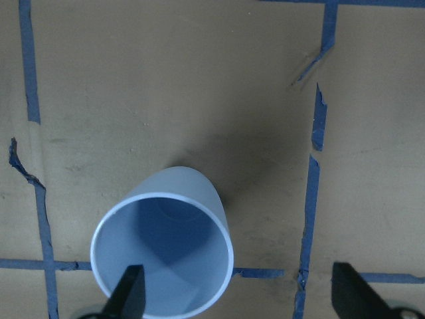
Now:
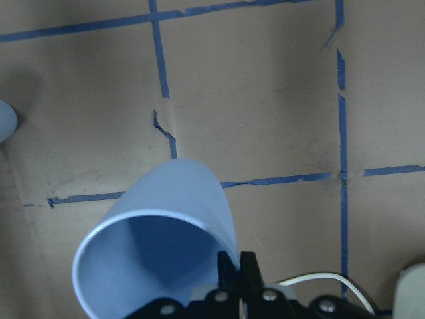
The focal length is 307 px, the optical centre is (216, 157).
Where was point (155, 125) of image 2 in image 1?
[13, 163]
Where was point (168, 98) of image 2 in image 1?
[37, 122]
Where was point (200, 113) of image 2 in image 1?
[89, 154]
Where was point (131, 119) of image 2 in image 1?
out of view
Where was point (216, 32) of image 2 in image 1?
[125, 28]
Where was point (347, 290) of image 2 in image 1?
out of view
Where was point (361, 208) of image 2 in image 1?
out of view
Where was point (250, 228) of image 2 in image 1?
out of view
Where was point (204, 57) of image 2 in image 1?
[103, 66]
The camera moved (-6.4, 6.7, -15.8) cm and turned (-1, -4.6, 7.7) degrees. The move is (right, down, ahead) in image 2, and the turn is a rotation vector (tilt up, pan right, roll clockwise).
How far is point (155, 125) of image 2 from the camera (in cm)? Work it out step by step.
In image 1: (13, 163)
Lens distortion: small
Without the rotation = (13, 163) rotated by (1, 4.6, -7.7) degrees = (49, 182)
Parallax in x = 49 - 155 = -106 px
Pixels from centre = 49 - 216 = -167 px
Depth = (focal length * move right - pixels from centre * move ahead) / parallax = (307 * (-6.4) - (-167) * (-15.8)) / (-106) = (-1964.8 - 2638.6) / (-106) = -4603.4 / (-106) = 43.4 cm
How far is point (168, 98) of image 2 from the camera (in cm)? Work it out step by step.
In image 1: (37, 122)
Lens distortion: small
Without the rotation = (37, 122) rotated by (1, 4.6, -7.7) degrees = (65, 140)
Parallax in x = 65 - 168 = -103 px
Pixels from centre = 65 - 216 = -151 px
Depth = (focal length * move right - pixels from centre * move ahead) / parallax = (307 * (-6.4) - (-151) * (-15.8)) / (-103) = (-1964.8 - 2385.8) / (-103) = -4350.6 / (-103) = 42.2 cm
